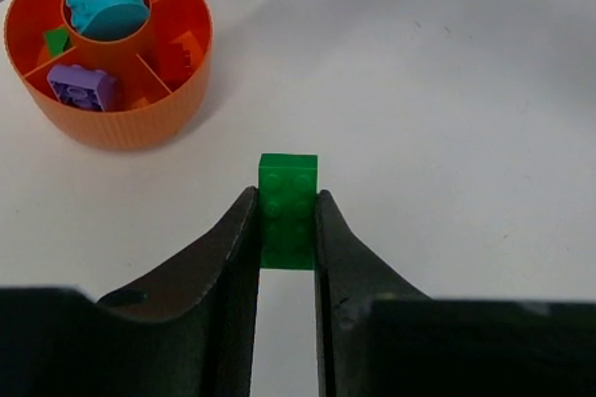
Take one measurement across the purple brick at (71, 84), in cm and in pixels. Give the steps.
True size ≈ 4.5 cm
Edge pixels: (48, 80), (113, 94)
Apparent size = √((113 - 48)² + (94 - 80)²) = 66 px
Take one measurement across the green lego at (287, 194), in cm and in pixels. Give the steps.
True size ≈ 3.1 cm
Edge pixels: (287, 155), (287, 268)
Apparent size = 268 - 155 = 113 px
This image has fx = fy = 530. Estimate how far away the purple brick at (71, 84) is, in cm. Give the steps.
Depth = focal length × true size / apparent size = 530 × 4.5 / 66 = 36.1 cm
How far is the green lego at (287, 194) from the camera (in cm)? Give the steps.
Depth = focal length × true size / apparent size = 530 × 3.1 / 113 = 14.5 cm
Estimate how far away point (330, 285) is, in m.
0.082
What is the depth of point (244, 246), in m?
0.100
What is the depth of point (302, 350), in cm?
41.7
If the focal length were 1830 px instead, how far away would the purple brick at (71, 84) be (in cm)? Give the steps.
Depth = focal length × true size / apparent size = 1830 × 4.5 / 66 = 124.8 cm
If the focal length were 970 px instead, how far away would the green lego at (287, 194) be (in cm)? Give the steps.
Depth = focal length × true size / apparent size = 970 × 3.1 / 113 = 26.6 cm
